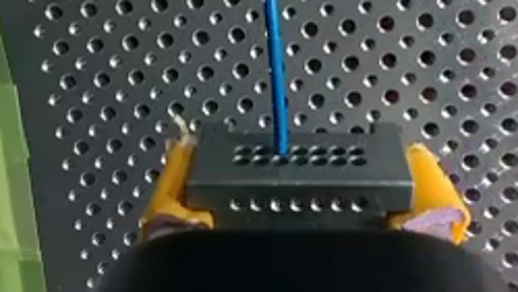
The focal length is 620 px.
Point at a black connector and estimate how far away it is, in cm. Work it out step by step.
Location: (347, 189)
Edge pixels: (191, 173), (411, 176)
Size in pixels = sqrt((411 - 191)^2 + (176 - 173)^2) = 220 px
Actual size: about 4.0 cm
Distance = focal length * actual size / size in pixels = 620 * 4.0 / 220 = 11.3 cm
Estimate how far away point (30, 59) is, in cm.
35.4
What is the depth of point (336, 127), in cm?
34.4
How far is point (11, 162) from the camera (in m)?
0.373
